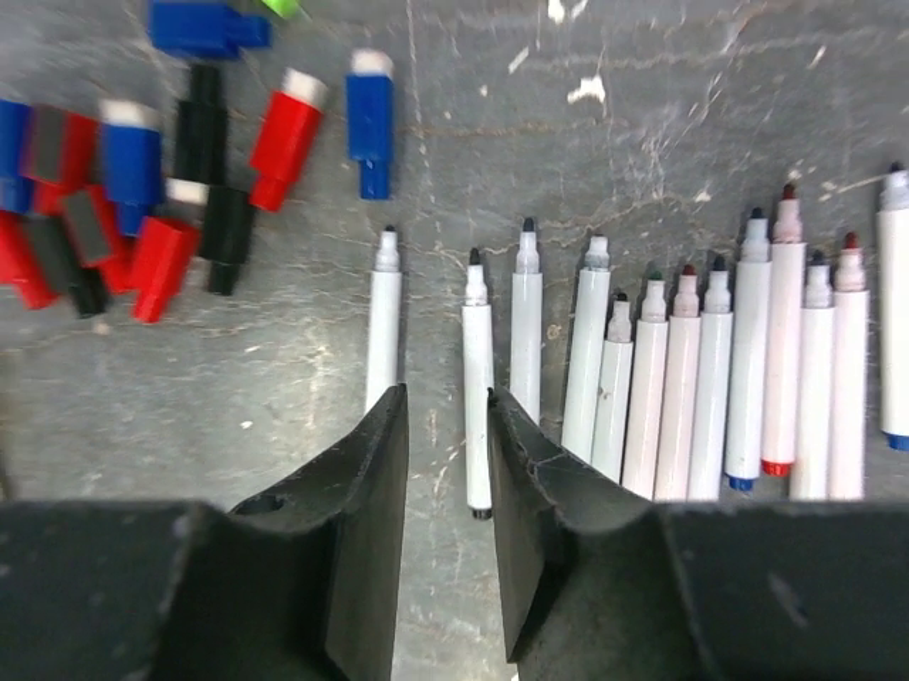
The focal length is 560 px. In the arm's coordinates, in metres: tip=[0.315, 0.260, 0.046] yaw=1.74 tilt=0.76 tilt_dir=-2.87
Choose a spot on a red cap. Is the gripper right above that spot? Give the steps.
Red cap: at (168, 241)
Spot straight below the gripper: (457, 382)
Offset right in the image ≈ -0.089 m
Offset up in the image ≈ 0.046 m
Image right, in the arm's axes = (cos(yaw), sin(yaw)) = (cos(1.74), sin(1.74)) = (-0.168, 0.986)
Image up, in the arm's axes = (-sin(yaw), cos(yaw)) = (-0.986, -0.168)
Move = offset right × image right + offset up × image up = -0.089 × (-0.168, 0.986) + 0.046 × (-0.986, -0.168) = (-0.030, -0.095) m
New position = tip + move = (0.315, 0.260) + (-0.030, -0.095) = (0.285, 0.165) m
Distance to move = √((-0.030)² + (-0.095)²) = 0.100 m
Lined up (within 0.02 m)? 0.100 ≥ 0.02, so no
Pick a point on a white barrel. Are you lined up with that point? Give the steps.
White barrel: at (477, 315)
Spot straight below the gripper: (457, 382)
Offset right in the image ≈ 0.007 m
Offset up in the image ≈ 0.022 m
Image right, in the arm's axes = (cos(yaw), sin(yaw)) = (cos(1.74), sin(1.74)) = (-0.168, 0.986)
Image up, in the arm's axes = (-sin(yaw), cos(yaw)) = (-0.986, -0.168)
Move = offset right × image right + offset up × image up = 0.007 × (-0.168, 0.986) + 0.022 × (-0.986, -0.168) = (-0.023, 0.003) m
New position = tip + move = (0.315, 0.260) + (-0.023, 0.003) = (0.292, 0.263) m
Distance to move = √((-0.023)² + 0.003²) = 0.023 m
Lined up (within 0.02 m)? 0.023 ≥ 0.02, so no
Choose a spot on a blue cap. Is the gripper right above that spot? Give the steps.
Blue cap: at (736, 483)
Spot straight below the gripper: (457, 382)
Offset right in the image ≈ 0.087 m
Offset up in the image ≈ -0.030 m
Image right, in the arm's axes = (cos(yaw), sin(yaw)) = (cos(1.74), sin(1.74)) = (-0.168, 0.986)
Image up, in the arm's axes = (-sin(yaw), cos(yaw)) = (-0.986, -0.168)
Move = offset right × image right + offset up × image up = 0.087 × (-0.168, 0.986) + (-0.030) × (-0.986, -0.168) = (0.015, 0.091) m
New position = tip + move = (0.315, 0.260) + (0.015, 0.091) = (0.330, 0.351) m
Distance to move = √(0.015² + 0.091²) = 0.092 m
Lined up (within 0.02 m)? 0.092 ≥ 0.02, so no
